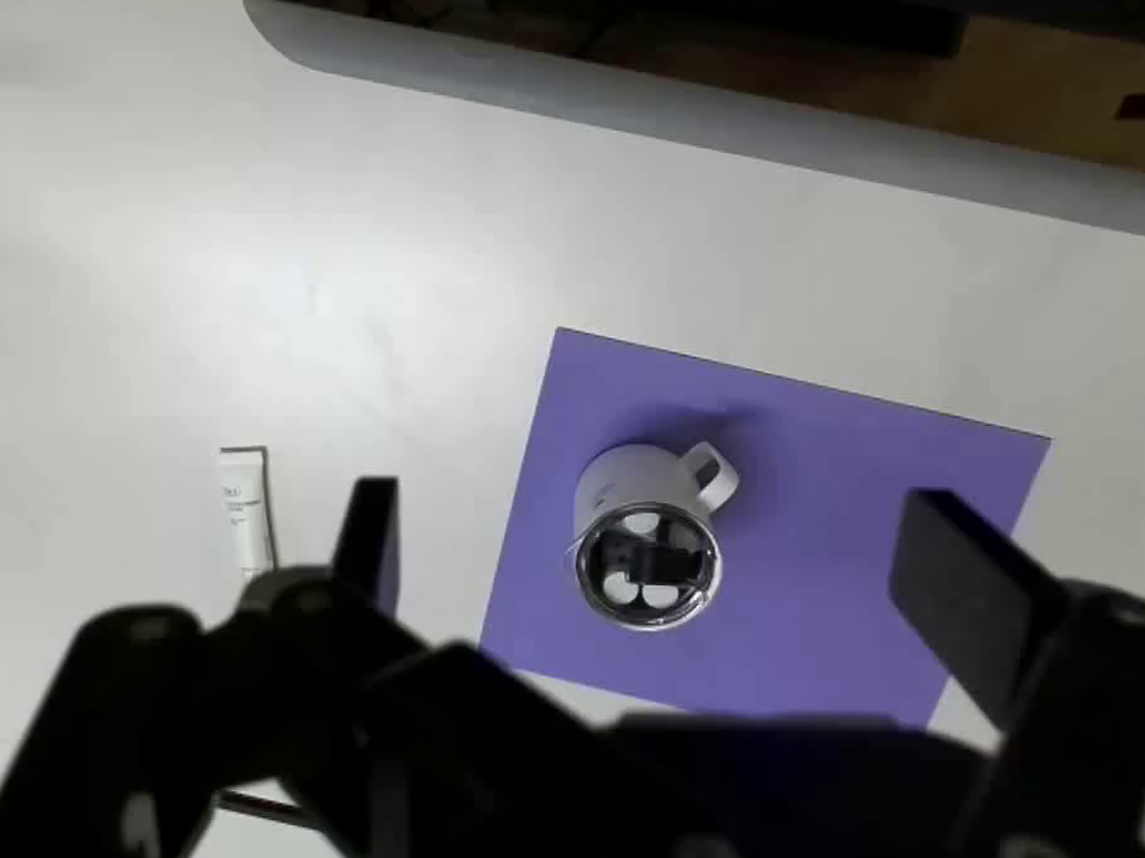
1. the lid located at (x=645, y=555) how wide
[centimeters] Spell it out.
Eight centimetres.
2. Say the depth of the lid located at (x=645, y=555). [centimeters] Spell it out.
Fifty-five centimetres.
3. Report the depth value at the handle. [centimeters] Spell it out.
Fifty-eight centimetres.
